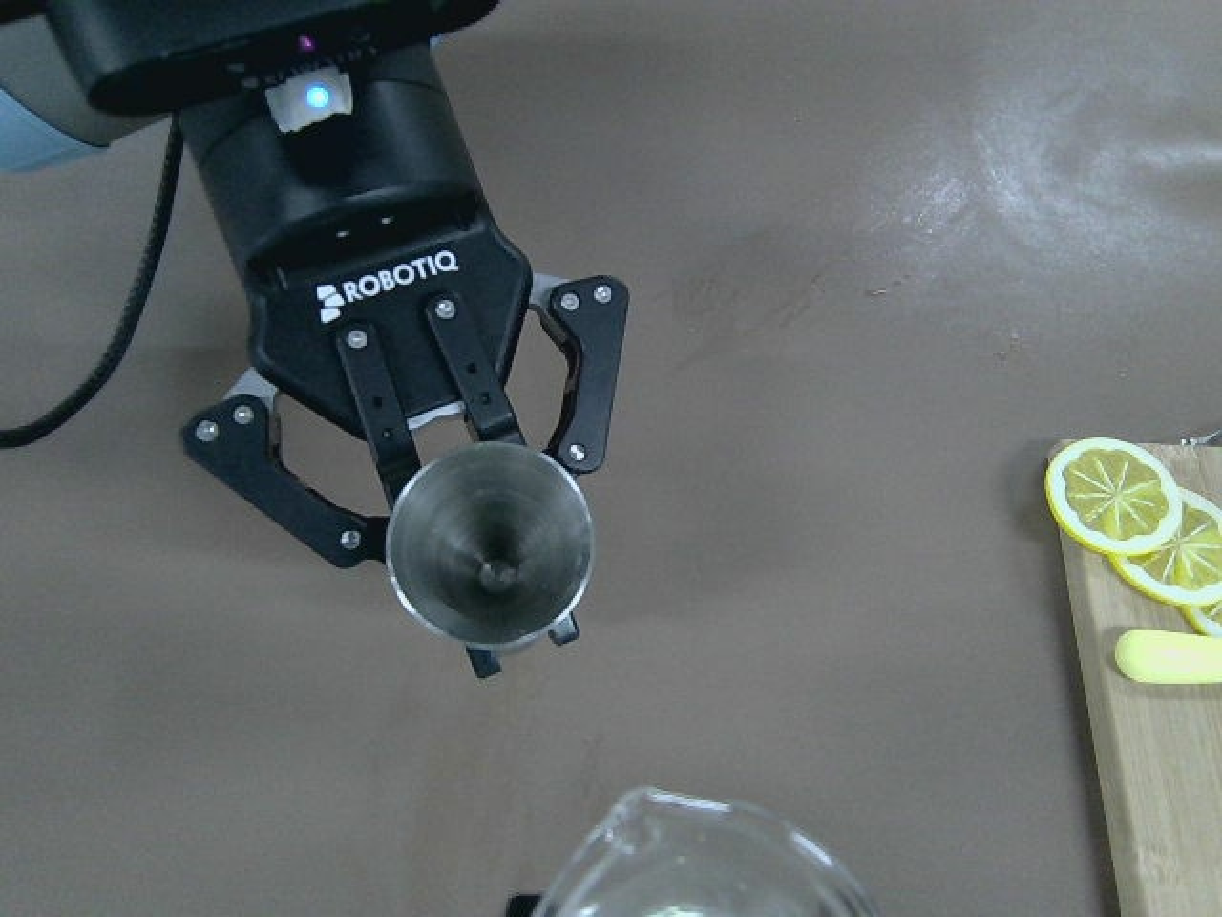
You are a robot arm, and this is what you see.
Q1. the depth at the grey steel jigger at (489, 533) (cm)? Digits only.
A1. 20.3

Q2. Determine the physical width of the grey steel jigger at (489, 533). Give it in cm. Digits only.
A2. 4.3

